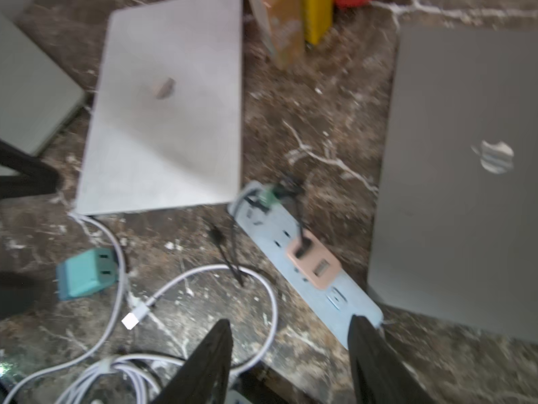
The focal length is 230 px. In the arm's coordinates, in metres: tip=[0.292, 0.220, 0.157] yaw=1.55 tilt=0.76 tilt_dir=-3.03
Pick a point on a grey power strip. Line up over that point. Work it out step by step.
Grey power strip: at (343, 301)
Going straight down, the gripper lands at: (308, 298)
Error right in the picture ≈ 0.031 m
Error up in the picture ≈ -0.002 m
Picture right, in the arm's axes = (cos(yaw), sin(yaw)) = (cos(1.55), sin(1.55)) = (0.021, 1.000)
Picture up, in the arm's axes = (-sin(yaw), cos(yaw)) = (-1.000, 0.021)
Move = error right * picture right + error up * picture up = 0.031 * (0.021, 1.000) + (-0.002) * (-1.000, 0.021) = (0.003, 0.031) m
Target = tip + move = (0.292, 0.220) + (0.003, 0.031) = (0.295, 0.251) m
Length of the move = sqrt(0.003^2 + 0.031^2) = 0.031 m
Already lined up (within 0.02 m)? 0.031 >= 0.02, so no
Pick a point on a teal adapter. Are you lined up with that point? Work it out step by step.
Teal adapter: at (87, 273)
Going straight down, the gripper lands at: (308, 298)
Error right in the picture ≈ -0.238 m
Error up in the picture ≈ 0.016 m
Picture right, in the arm's axes = (cos(yaw), sin(yaw)) = (cos(1.55), sin(1.55)) = (0.021, 1.000)
Picture up, in the arm's axes = (-sin(yaw), cos(yaw)) = (-1.000, 0.021)
Move = error right * picture right + error up * picture up = -0.238 * (0.021, 1.000) + 0.016 * (-1.000, 0.021) = (-0.021, -0.238) m
Target = tip + move = (0.292, 0.220) + (-0.021, -0.238) = (0.271, -0.018) m
Length of the move = sqrt((-0.021)^2 + (-0.238)^2) = 0.239 m
Lined up (within 0.02 m)? 0.239 >= 0.02, so no
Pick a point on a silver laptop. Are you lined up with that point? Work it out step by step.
Silver laptop: at (493, 247)
Going straight down, the gripper lands at: (308, 298)
Error right in the picture ≈ 0.170 m
Error up in the picture ≈ 0.044 m
Picture right, in the arm's axes = (cos(yaw), sin(yaw)) = (cos(1.55), sin(1.55)) = (0.021, 1.000)
Picture up, in the arm's axes = (-sin(yaw), cos(yaw)) = (-1.000, 0.021)
Move = error right * picture right + error up * picture up = 0.170 * (0.021, 1.000) + 0.044 * (-1.000, 0.021) = (-0.040, 0.171) m
Target = tip + move = (0.292, 0.220) + (-0.040, 0.171) = (0.252, 0.391) m
Length of the move = sqrt((-0.040)^2 + 0.171^2) = 0.176 m
Lined up (within 0.02 m)? 0.176 >= 0.02, so no
